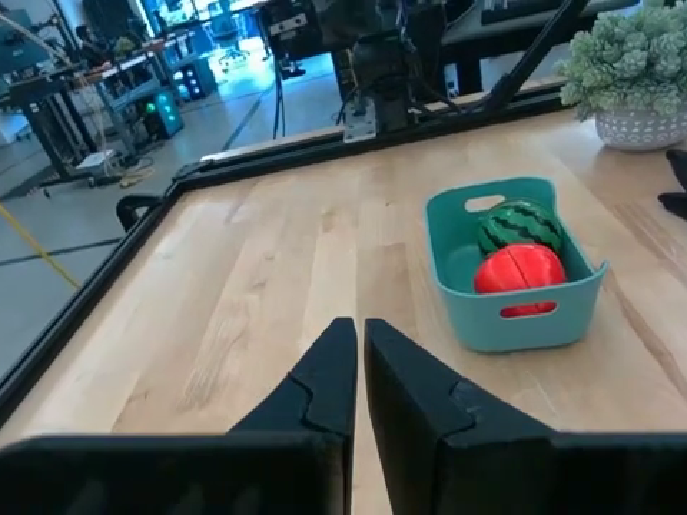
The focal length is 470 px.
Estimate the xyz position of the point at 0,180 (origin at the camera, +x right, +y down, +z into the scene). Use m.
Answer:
(-3.550, -0.794, 4.581)

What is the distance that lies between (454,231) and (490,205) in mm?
39

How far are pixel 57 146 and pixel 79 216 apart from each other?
4.131ft

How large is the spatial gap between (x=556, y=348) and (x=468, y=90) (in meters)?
0.88

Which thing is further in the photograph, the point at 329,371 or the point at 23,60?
the point at 23,60

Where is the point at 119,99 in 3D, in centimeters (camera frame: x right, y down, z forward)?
(-214.0, -151.0, 430.6)

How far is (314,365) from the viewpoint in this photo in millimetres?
79

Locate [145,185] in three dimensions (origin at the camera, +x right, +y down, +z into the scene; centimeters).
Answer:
(-157.2, -57.3, 358.8)

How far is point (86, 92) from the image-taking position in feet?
13.42

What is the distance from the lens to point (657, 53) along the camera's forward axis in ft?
1.44

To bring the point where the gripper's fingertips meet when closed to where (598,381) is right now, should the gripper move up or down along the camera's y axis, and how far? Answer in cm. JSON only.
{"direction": "down", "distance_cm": 5.4}

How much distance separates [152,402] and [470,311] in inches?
9.76

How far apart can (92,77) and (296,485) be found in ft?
15.10

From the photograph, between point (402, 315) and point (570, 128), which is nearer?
point (402, 315)

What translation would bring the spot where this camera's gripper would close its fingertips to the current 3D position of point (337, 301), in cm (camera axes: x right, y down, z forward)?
(-1.1, 1.8, 29.9)

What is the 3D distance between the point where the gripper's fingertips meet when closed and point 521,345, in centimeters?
22.9

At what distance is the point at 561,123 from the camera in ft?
2.05

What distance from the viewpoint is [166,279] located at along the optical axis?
1.690 feet

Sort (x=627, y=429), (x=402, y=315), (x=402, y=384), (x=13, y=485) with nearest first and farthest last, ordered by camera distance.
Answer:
(x=13, y=485)
(x=402, y=384)
(x=627, y=429)
(x=402, y=315)

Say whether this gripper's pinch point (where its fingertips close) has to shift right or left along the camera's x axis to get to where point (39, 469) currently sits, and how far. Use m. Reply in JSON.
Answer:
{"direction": "left", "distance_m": 0.028}

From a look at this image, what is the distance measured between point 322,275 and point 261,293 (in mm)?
62

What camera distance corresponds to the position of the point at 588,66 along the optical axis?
0.48 metres

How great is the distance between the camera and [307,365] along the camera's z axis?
7.9 centimetres

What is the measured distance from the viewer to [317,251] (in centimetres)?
49.2

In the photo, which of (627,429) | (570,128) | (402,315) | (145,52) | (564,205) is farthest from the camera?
(145,52)

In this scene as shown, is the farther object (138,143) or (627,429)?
(138,143)

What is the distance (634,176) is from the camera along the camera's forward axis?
1.536ft
